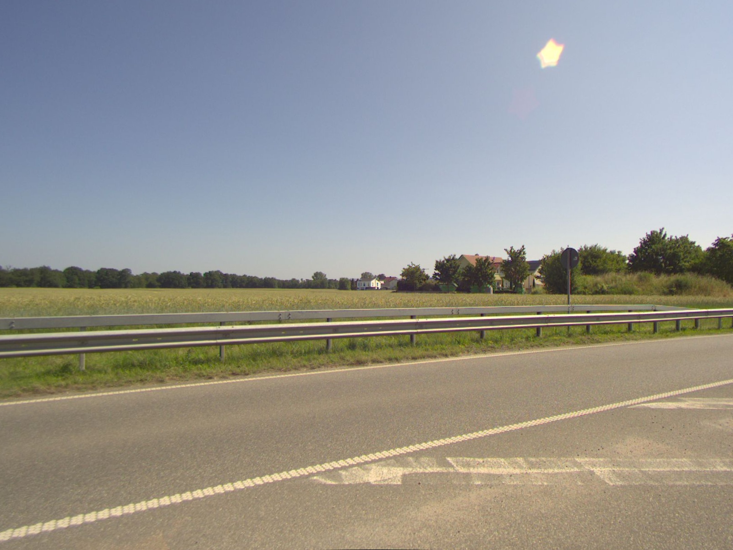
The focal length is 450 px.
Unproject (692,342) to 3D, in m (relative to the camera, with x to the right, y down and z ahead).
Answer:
(7.99, 1.58, 10.79)

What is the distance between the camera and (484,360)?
812cm

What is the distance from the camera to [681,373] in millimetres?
6982

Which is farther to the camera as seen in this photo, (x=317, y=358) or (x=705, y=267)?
(x=705, y=267)

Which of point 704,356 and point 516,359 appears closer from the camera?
point 516,359

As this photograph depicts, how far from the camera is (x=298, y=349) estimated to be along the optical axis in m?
8.43

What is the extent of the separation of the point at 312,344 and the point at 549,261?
215ft

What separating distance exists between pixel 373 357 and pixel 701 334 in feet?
34.4

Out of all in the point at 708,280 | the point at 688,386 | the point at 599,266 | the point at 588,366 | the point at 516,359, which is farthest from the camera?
the point at 599,266

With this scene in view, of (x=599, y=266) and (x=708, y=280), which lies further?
(x=599, y=266)

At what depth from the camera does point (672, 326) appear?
1478cm

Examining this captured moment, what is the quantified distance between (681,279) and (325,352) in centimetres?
5769

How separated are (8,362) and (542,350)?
9795mm

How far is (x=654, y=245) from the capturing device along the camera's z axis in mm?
66342

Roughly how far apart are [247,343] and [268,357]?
1.06 m

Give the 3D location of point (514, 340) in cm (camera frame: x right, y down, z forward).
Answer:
(338, 144, 1018)

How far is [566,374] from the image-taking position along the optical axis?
6.95 m

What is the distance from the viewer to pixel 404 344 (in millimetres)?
9209

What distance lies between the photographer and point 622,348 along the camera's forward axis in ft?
31.8

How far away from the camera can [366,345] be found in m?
8.91

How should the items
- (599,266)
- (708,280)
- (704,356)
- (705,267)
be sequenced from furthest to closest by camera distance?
(599,266)
(705,267)
(708,280)
(704,356)

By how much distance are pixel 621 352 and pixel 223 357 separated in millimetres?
7757

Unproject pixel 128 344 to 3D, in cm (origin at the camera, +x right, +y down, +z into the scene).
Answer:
(-356, 100, 686)
